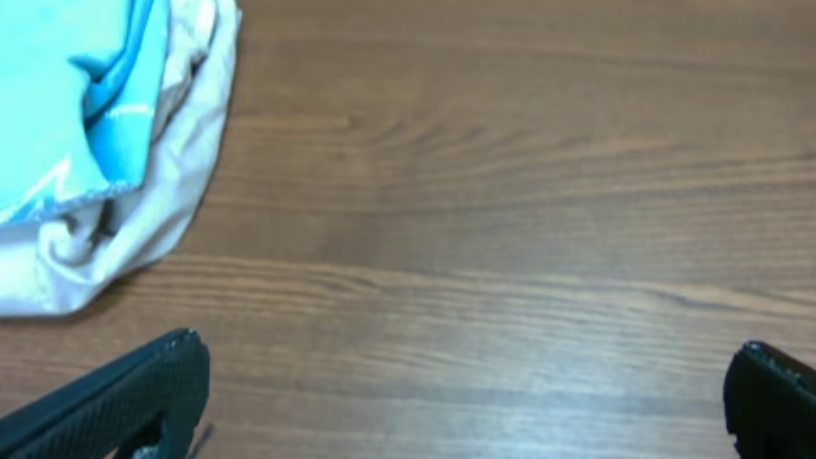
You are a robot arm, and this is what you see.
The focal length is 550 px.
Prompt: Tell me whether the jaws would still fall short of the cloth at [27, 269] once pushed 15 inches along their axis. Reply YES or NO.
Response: NO

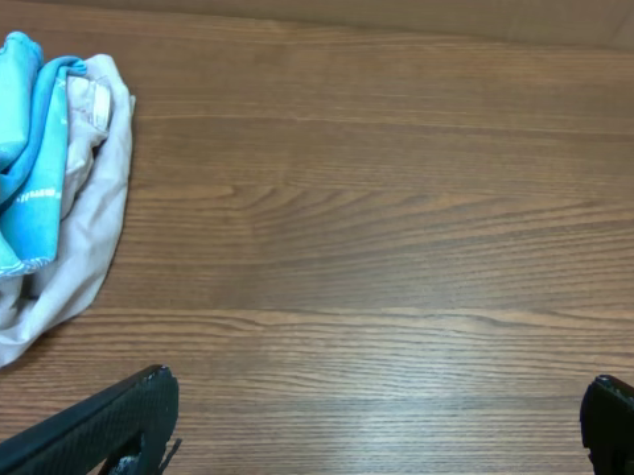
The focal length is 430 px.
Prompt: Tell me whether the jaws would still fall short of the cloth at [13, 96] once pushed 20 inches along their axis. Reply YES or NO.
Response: NO

